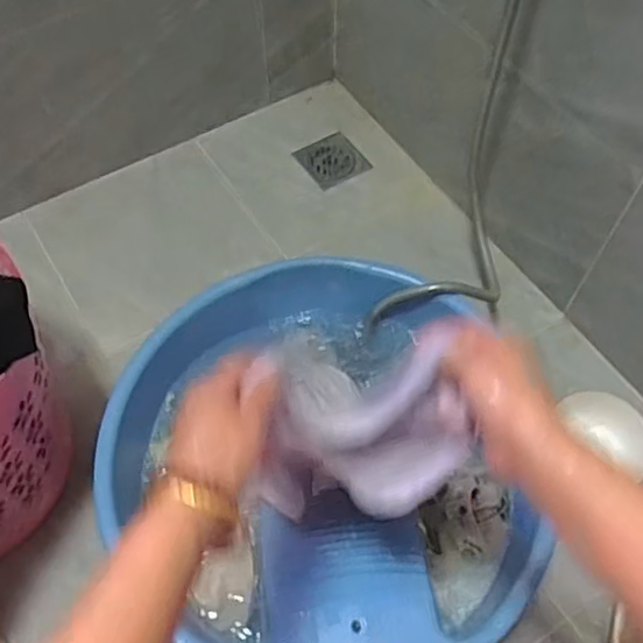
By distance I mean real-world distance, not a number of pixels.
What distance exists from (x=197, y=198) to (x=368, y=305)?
0.40 m

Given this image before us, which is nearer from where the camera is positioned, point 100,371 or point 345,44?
point 100,371

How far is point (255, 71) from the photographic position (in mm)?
1174

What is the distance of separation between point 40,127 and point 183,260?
0.948ft

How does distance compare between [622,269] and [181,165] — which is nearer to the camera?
[622,269]

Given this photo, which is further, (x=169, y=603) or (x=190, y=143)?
(x=190, y=143)

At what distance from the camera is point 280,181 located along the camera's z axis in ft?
3.77

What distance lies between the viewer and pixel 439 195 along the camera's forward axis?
3.720 feet

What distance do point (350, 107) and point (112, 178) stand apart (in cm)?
44.2

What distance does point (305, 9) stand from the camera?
116.5 centimetres

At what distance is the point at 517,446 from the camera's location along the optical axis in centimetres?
37.9

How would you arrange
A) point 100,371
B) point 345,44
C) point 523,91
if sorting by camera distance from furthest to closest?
point 345,44 > point 100,371 > point 523,91

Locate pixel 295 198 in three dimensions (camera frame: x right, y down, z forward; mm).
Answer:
(-43, -202, 1131)

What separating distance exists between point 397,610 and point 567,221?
1.758 feet

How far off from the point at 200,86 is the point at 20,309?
25.05 inches

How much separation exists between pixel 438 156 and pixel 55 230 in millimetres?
627

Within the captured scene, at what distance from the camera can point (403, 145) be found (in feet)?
3.82

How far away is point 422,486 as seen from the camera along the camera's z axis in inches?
18.99

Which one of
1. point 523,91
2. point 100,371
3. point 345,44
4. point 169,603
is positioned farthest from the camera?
point 345,44

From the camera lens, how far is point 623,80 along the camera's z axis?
720 millimetres

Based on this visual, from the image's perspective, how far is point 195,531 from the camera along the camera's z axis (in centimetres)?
33.9

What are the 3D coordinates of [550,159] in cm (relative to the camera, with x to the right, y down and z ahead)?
(28.9, -20.5, 86.9)

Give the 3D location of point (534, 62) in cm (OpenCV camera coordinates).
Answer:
(25.1, -30.6, 81.2)
